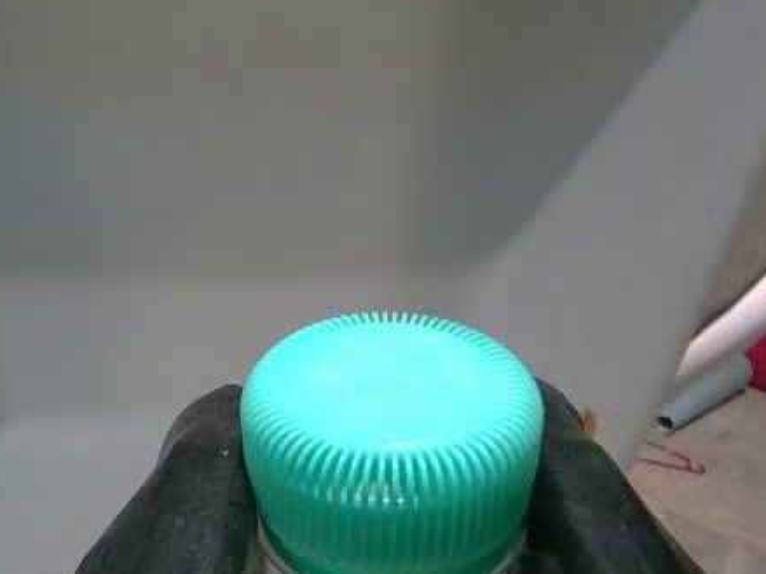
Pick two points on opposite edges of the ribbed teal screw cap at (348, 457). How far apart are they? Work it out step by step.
True size: about 2.8 cm
Edges: (245, 457), (538, 457)
Size in the image = 538 - 245 = 293 px
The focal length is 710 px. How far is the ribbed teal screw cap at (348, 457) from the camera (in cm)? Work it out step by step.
Distance = focal length * true size / size in the image = 710 * 2.8 / 293 = 6.8 cm
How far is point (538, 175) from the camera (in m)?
0.222
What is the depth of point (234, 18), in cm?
19.1
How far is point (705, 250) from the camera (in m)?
0.178
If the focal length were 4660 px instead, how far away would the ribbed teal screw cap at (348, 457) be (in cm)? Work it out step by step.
Distance = focal length * true size / size in the image = 4660 * 2.8 / 293 = 44.5 cm
